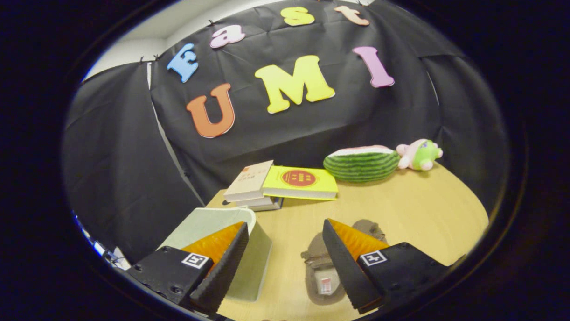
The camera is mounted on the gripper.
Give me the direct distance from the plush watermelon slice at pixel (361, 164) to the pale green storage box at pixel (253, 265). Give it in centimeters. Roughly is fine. roughly 49 centimeters
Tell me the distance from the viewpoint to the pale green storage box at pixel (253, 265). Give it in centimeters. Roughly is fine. roughly 26 centimeters
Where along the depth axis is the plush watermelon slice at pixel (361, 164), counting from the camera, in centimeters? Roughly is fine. roughly 50 centimeters
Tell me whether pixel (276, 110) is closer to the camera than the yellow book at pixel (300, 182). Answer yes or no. no
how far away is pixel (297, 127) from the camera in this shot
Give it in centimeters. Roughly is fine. roughly 79 centimeters
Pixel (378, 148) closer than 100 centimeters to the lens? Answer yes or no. yes
